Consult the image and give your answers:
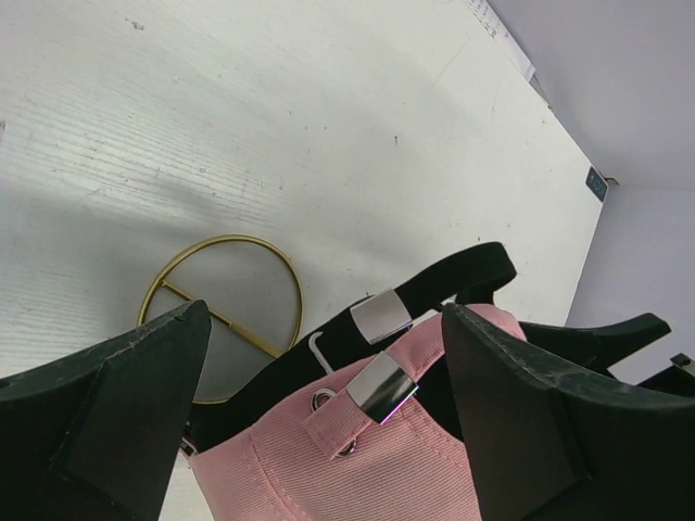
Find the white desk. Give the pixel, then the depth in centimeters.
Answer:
[273, 109], 33.5 centimeters

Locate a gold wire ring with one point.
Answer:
(223, 238)

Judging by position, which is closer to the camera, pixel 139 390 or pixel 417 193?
pixel 139 390

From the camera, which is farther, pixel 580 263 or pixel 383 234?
pixel 580 263

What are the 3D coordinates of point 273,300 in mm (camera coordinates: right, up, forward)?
(-58, -31, 373)

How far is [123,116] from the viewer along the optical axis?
0.270 meters

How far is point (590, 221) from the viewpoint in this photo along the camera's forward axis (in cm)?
79.5

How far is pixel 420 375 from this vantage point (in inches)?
6.12

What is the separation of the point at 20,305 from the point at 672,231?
0.970m

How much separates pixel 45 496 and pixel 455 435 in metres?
0.127

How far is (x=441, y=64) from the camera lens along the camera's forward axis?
0.447 meters

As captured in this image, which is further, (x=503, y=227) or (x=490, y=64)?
(x=503, y=227)

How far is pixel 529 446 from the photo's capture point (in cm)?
8.1

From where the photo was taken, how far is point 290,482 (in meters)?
0.156

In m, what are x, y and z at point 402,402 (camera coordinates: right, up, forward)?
(0.023, -0.050, 0.153)

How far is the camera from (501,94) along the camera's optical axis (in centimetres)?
52.5

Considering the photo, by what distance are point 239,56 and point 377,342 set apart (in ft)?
0.800

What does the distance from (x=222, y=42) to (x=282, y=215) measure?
13.6cm

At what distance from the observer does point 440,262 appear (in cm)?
18.2
